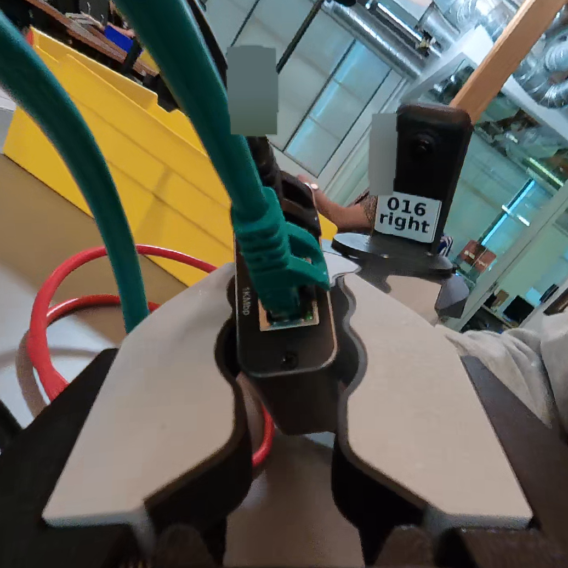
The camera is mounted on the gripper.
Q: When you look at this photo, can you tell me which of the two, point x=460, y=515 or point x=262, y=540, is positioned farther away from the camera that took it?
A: Point x=262, y=540.
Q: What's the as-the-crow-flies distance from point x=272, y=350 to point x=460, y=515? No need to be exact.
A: 5 cm.
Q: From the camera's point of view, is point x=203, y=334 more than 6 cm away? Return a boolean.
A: True
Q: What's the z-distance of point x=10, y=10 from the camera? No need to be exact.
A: 245 cm.
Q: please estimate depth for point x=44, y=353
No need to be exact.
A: 20 cm.
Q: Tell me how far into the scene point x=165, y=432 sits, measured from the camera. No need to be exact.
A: 7 cm.
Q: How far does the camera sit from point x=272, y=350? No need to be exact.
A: 9 cm.
